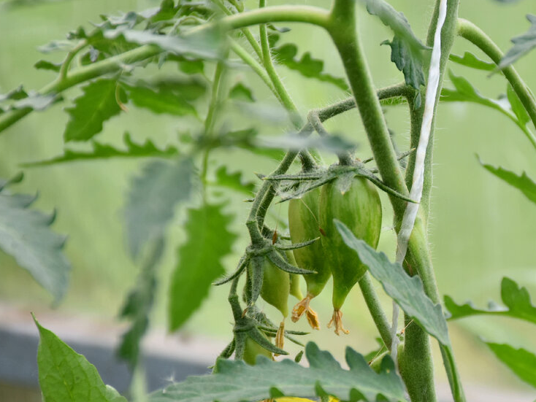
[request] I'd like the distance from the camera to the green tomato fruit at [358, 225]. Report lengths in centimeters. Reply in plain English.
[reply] That's 26 cm.
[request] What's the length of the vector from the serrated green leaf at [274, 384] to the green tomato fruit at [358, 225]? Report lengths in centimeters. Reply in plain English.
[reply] 5 cm
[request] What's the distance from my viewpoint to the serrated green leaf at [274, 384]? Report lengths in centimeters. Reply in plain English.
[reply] The camera is 24 cm from the serrated green leaf at [274, 384].
